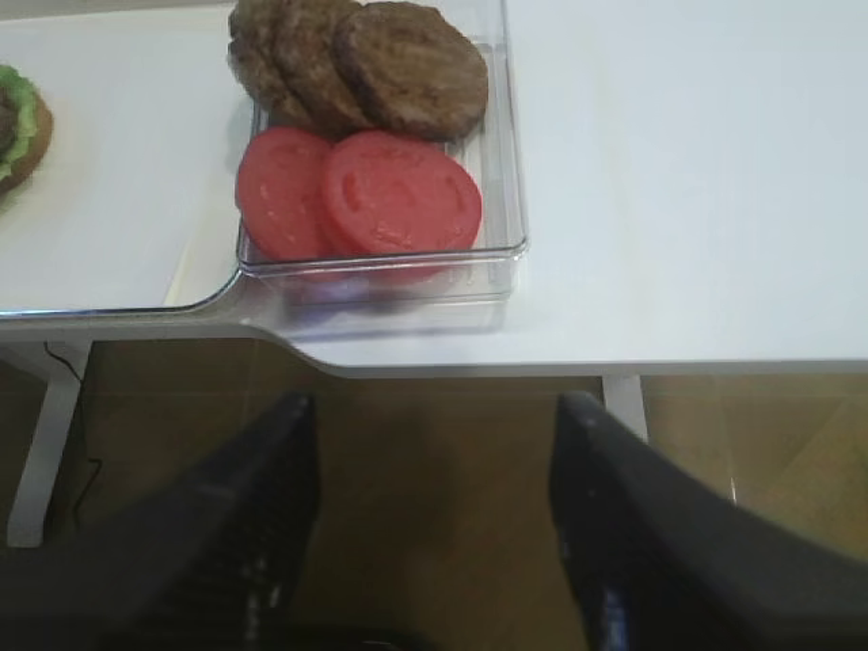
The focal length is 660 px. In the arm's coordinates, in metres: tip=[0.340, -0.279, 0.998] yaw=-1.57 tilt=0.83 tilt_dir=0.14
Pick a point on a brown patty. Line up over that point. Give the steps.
Brown patty: pixel (417, 75)
Going straight down, the gripper lands at: (526, 601)
Offset right in the image ≈ -0.031 m
Offset up in the image ≈ 0.233 m
Image right, in the arm's axes = (cos(yaw), sin(yaw)) = (cos(-1.57), sin(-1.57)) = (0.001, -1.000)
Image up, in the arm's axes = (-sin(yaw), cos(yaw)) = (1.000, 0.001)
Move = offset right · image right + offset up · image up = -0.031 · (0.001, -1.000) + 0.233 · (1.000, 0.001) = (0.233, 0.031) m
Goal = tip + move = (0.340, -0.279) + (0.233, 0.031) = (0.573, -0.248) m
Length of the move = √(0.233² + 0.031²) = 0.235 m
Lined up before the move (within 0.02 m)? 0.235 ≥ 0.02, so no
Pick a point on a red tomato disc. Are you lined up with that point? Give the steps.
Red tomato disc: pixel (278, 190)
Going straight down, the gripper lands at: (526, 601)
Offset right in the image ≈ -0.095 m
Offset up in the image ≈ 0.155 m
Image right, in the arm's axes = (cos(yaw), sin(yaw)) = (cos(-1.57), sin(-1.57)) = (0.001, -1.000)
Image up, in the arm's axes = (-sin(yaw), cos(yaw)) = (1.000, 0.001)
Move = offset right · image right + offset up · image up = -0.095 · (0.001, -1.000) + 0.155 · (1.000, 0.001) = (0.155, 0.095) m
Goal = tip + move = (0.340, -0.279) + (0.155, 0.095) = (0.495, -0.184) m
Length of the move = √(0.155² + 0.095²) = 0.182 m
Lined up (within 0.02 m)? 0.182 ≥ 0.02, so no
